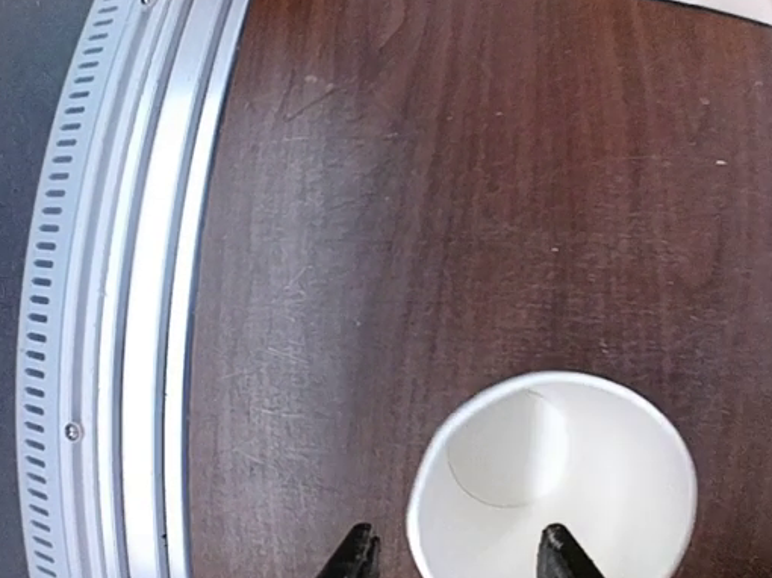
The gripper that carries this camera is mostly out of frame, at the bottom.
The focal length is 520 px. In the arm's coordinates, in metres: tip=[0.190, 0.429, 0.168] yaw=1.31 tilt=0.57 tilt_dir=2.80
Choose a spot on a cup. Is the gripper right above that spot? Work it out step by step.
Cup: at (550, 447)
Spot straight below the gripper: (442, 436)
Offset right in the picture: about 0.040 m
Offset up in the picture: about 0.004 m
Picture right, in the arm's axes = (cos(yaw), sin(yaw)) = (cos(1.31), sin(1.31)) = (0.258, 0.966)
Picture up, in the arm's axes = (-sin(yaw), cos(yaw)) = (-0.966, 0.258)
Move = offset right * picture right + offset up * picture up = 0.040 * (0.258, 0.966) + 0.004 * (-0.966, 0.258) = (0.006, 0.040) m
New position = tip + move = (0.190, 0.429) + (0.006, 0.040) = (0.196, 0.469) m
Length of the move = sqrt(0.006^2 + 0.040^2) = 0.040 m
Lined up (within 0.02 m)? 0.040 >= 0.02, so no
